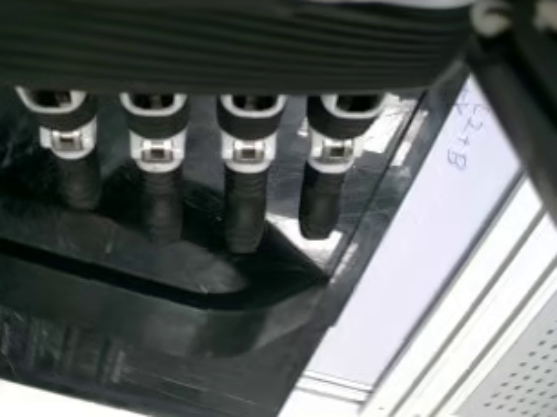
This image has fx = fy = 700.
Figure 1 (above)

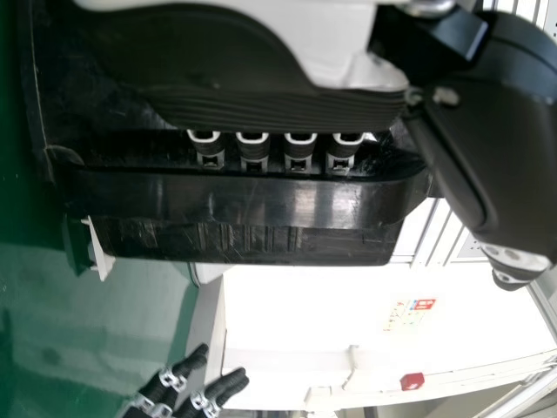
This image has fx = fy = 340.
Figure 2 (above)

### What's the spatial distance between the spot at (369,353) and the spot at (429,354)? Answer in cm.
25.7

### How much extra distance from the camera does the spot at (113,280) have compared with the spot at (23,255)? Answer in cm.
15.2

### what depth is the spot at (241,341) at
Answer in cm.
122.8

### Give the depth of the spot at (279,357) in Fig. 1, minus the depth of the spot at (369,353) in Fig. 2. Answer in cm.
-92.8

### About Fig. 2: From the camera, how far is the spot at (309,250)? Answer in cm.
26.5

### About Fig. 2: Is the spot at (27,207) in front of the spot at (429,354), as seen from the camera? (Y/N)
Y

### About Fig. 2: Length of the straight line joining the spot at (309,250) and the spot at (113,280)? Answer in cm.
22.2

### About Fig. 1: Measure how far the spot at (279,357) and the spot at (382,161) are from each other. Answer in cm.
10.9

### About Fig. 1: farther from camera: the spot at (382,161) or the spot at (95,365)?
spot at (95,365)

